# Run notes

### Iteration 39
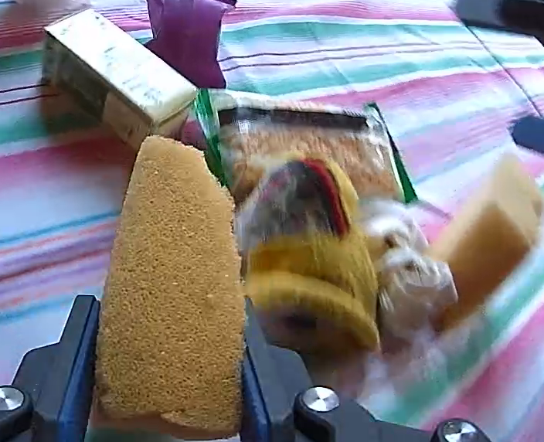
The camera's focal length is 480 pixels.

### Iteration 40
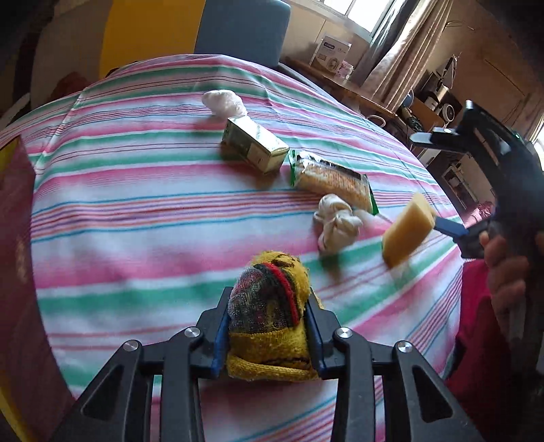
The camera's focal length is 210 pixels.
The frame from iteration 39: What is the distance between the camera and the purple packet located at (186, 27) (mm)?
219
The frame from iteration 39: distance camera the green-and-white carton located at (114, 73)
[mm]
183

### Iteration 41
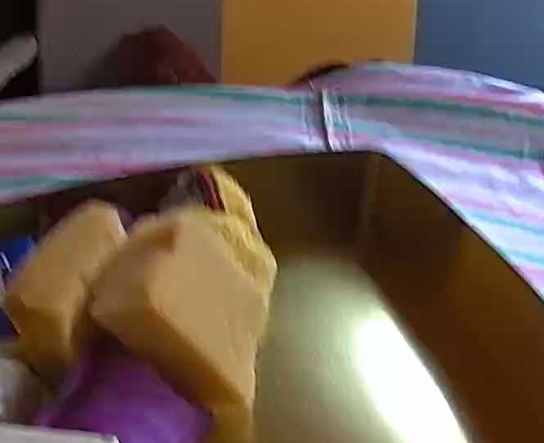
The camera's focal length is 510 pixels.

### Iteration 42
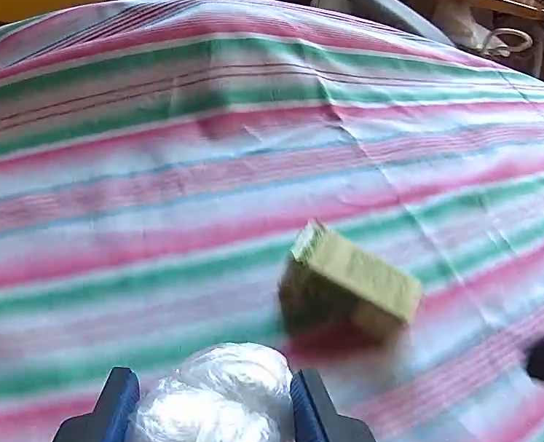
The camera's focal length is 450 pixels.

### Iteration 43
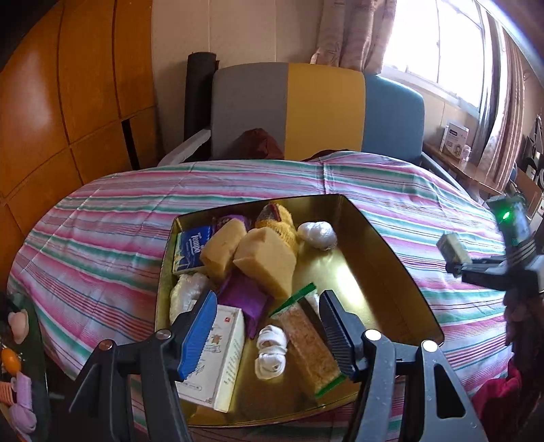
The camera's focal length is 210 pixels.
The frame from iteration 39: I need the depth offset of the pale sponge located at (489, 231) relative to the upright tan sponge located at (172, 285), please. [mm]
96
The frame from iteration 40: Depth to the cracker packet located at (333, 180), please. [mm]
203
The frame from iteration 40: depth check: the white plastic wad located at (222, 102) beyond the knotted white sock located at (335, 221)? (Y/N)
Y
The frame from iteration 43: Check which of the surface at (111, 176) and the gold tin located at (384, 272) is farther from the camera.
surface at (111, 176)
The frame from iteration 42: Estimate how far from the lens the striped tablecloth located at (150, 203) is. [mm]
269
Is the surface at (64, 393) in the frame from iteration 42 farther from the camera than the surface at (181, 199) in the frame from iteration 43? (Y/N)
N
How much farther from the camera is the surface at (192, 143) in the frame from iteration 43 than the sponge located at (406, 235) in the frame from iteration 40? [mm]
616
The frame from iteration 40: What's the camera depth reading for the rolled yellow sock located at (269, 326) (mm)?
83
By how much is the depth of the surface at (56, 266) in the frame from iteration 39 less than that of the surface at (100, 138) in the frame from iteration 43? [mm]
526
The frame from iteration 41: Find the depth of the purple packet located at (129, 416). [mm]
158
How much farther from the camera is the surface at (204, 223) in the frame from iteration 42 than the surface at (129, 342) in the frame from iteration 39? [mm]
183
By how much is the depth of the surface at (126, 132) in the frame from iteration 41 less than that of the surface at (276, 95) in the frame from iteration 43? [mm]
373
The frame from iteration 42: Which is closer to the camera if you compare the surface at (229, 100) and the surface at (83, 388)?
surface at (83, 388)
